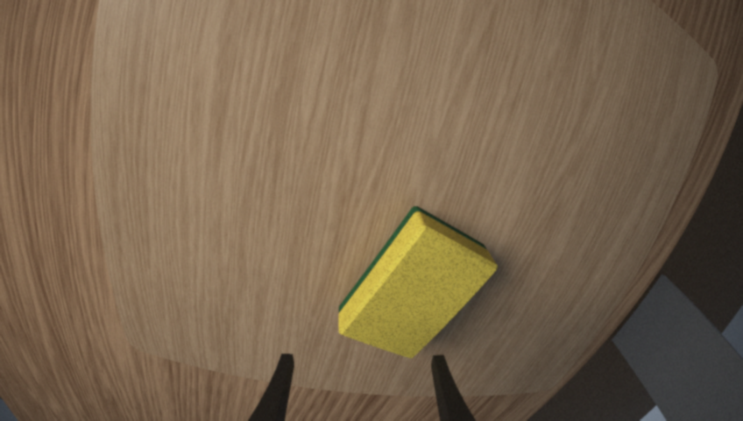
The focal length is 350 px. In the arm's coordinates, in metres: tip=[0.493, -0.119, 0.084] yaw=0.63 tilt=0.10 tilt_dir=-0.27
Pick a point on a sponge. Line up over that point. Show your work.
Sponge: pixel (414, 285)
Spot straight below the gripper: (356, 272)
Error right in the image ≈ 0.030 m
Error up in the image ≈ 0.009 m (measured parallel to the ground, though from here the point appears below the landing spot)
Image right, in the arm's axes = (cos(yaw), sin(yaw)) = (cos(0.63), sin(0.63)) = (0.808, 0.589)
Image up, in the arm's axes = (-sin(yaw), cos(yaw)) = (-0.589, 0.808)
Move = error right · image right + error up · image up = 0.030 · (0.808, 0.589) + 0.009 · (-0.589, 0.808) = (0.019, 0.025) m
Goal = tip + move = (0.493, -0.119) + (0.019, 0.025) = (0.512, -0.094) m
Distance to move = √(0.019² + 0.025²) = 0.031 m
Lined up before moving (within 0.02 m)? 0.031 ≥ 0.02, so no
